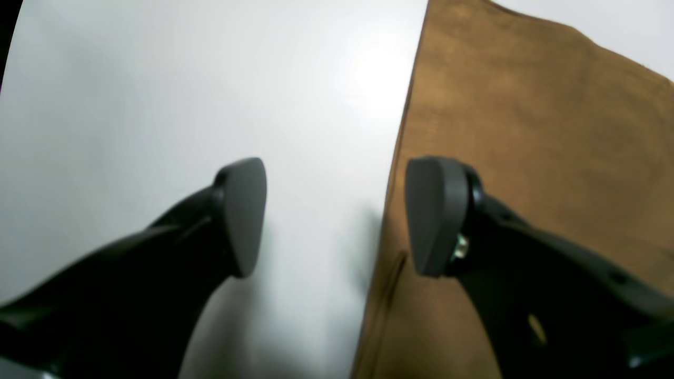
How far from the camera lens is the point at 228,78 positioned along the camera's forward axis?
174mm

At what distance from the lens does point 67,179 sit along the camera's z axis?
0.588 ft

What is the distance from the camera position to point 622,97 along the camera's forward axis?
163 millimetres

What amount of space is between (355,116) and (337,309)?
11.7 centimetres

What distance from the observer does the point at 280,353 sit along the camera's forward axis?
176 millimetres

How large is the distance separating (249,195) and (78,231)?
160 millimetres

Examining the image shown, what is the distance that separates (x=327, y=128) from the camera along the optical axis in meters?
0.171

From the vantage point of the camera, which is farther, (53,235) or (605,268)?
(53,235)

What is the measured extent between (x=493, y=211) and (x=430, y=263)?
0.077 ft

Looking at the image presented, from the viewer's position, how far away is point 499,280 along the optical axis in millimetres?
71

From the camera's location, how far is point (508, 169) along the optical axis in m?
0.168

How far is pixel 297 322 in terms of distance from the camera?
175mm

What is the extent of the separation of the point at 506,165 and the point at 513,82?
0.048 m

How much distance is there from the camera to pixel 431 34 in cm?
16.7

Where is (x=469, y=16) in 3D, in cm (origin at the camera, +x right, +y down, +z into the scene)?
(7.4, -10.3, 16.5)

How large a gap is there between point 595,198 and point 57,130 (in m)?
0.332

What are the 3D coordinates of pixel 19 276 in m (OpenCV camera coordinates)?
(-0.214, 0.056, 0.184)

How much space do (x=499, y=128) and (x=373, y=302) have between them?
127mm

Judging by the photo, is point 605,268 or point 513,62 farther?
point 513,62

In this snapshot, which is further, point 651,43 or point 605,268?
point 651,43

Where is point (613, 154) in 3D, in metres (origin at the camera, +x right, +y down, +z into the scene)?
(0.157, -0.022, 0.164)
